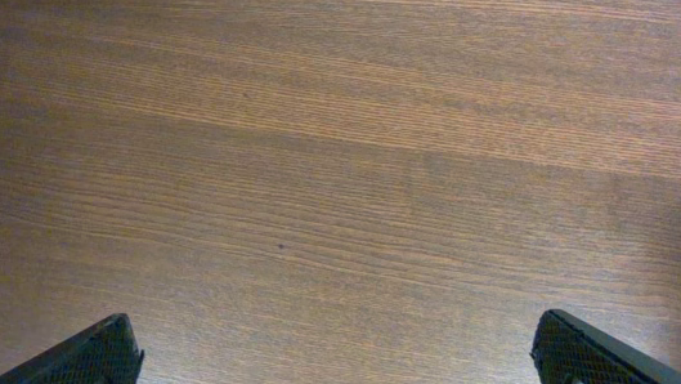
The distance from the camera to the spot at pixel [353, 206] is 34 cm.
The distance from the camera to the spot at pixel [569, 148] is 33 cm.
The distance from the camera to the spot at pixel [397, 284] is 33 cm.
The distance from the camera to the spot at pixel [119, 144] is 36 cm.
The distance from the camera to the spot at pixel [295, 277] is 34 cm.
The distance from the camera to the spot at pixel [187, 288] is 34 cm.
